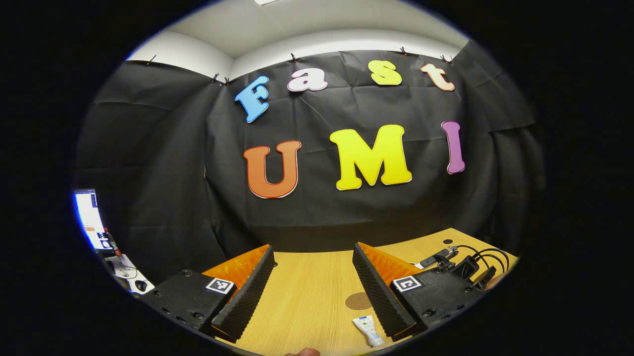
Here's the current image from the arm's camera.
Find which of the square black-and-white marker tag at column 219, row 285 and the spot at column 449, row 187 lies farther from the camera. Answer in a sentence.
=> The more distant is the spot at column 449, row 187.
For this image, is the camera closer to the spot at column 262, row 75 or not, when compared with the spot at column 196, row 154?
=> no
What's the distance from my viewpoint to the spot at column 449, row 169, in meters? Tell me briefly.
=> Roughly 0.583 m from the viewpoint.
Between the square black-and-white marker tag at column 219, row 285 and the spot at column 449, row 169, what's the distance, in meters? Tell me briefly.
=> About 0.899 m.
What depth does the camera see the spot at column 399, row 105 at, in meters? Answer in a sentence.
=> It's about 0.638 m away.
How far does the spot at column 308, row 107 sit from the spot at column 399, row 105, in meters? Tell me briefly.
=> About 0.472 m apart.
